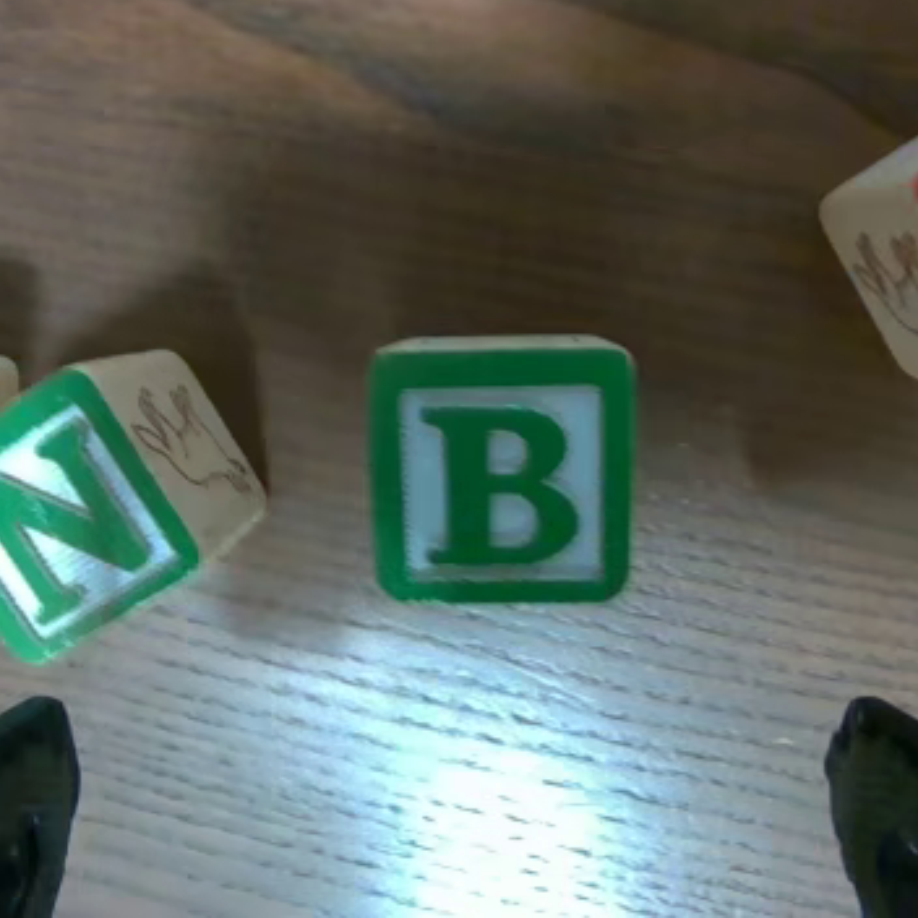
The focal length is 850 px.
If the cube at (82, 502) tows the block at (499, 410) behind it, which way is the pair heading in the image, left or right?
Left.
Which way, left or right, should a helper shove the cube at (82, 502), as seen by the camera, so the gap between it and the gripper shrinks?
Right.
